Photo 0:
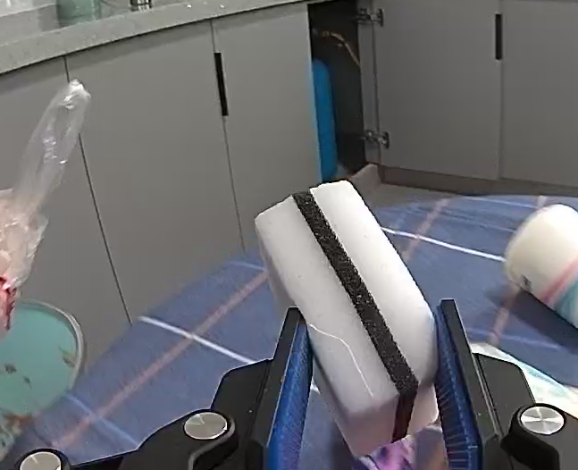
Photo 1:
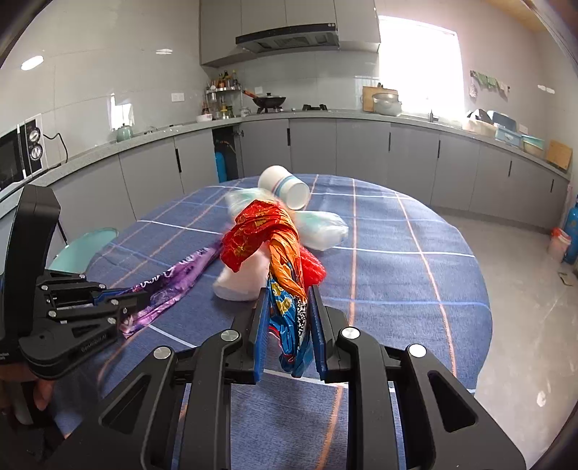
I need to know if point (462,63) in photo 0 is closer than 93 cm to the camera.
no

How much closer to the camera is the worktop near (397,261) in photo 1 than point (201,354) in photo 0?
11.2 cm

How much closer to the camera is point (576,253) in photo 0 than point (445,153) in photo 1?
103.6 cm

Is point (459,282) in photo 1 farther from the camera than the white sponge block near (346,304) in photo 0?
yes

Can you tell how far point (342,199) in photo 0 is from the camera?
13.2 cm

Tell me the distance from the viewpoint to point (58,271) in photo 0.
96.4 cm

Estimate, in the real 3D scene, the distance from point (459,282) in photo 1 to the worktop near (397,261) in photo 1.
8.2 cm

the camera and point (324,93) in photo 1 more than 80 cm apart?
yes

